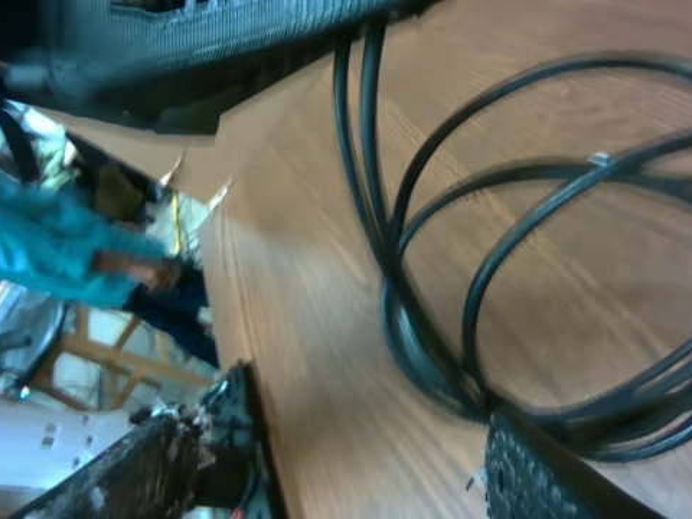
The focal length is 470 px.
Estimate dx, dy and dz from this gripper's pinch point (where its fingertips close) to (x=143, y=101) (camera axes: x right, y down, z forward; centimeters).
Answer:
(-4.3, -6.8, 0.3)

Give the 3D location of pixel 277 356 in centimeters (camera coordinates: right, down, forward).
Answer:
(-8.6, 12.3, 59.1)

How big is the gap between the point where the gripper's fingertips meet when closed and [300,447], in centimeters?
44.2

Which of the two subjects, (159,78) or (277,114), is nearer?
(159,78)

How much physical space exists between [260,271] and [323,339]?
0.671 feet

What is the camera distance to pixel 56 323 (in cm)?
181.6

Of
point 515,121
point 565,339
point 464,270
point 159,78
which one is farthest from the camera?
point 515,121

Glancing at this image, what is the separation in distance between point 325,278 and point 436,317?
183 millimetres

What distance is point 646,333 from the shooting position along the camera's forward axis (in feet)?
1.054

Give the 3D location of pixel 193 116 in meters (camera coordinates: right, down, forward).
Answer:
(-0.038, -0.036, 0.117)

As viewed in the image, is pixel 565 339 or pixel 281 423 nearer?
pixel 565 339

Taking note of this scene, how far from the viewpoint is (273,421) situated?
547 millimetres

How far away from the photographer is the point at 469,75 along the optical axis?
563 millimetres

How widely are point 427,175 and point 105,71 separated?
47.9 cm

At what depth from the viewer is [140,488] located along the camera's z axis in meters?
0.067

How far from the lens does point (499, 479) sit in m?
0.087

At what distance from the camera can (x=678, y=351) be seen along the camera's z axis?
0.301 metres

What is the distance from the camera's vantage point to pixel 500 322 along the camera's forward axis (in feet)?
1.317

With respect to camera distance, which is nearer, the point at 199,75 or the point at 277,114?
the point at 199,75

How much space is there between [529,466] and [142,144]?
0.876 meters

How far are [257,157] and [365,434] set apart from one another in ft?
1.937

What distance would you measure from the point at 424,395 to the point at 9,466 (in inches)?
12.94

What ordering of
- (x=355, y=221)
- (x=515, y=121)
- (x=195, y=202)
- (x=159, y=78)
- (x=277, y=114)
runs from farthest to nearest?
(x=195, y=202) > (x=277, y=114) > (x=355, y=221) > (x=515, y=121) > (x=159, y=78)

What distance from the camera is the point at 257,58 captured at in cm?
9.5

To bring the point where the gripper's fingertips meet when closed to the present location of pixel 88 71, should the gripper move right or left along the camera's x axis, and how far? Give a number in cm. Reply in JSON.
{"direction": "left", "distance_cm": 4.8}

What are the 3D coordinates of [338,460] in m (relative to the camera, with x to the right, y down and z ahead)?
(-0.008, 0.197, 0.459)

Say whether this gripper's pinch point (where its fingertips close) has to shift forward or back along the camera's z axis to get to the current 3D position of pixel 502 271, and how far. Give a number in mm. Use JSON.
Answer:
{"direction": "forward", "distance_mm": 325}
